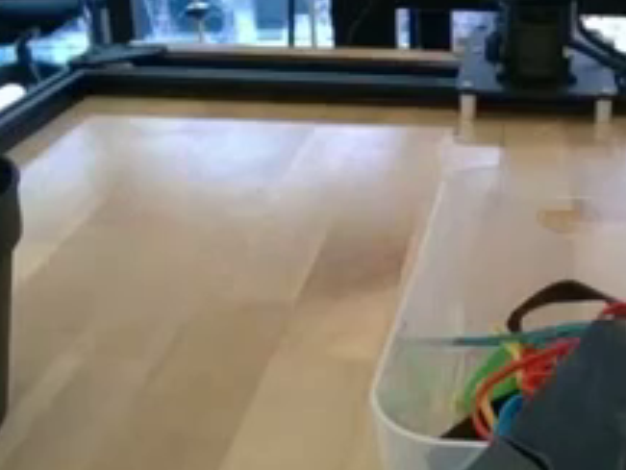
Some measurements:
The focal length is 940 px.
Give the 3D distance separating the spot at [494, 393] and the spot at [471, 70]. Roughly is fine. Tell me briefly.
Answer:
Approximately 18 inches.
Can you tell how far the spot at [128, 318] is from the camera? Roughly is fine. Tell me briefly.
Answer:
Approximately 19 inches.
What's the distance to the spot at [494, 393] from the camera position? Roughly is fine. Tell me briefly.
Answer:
13 inches.
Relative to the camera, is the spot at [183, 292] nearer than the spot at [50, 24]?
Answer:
Yes
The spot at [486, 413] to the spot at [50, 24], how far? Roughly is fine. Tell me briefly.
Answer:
Around 95 inches, point to point.
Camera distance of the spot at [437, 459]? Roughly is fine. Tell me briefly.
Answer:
Around 9 inches.
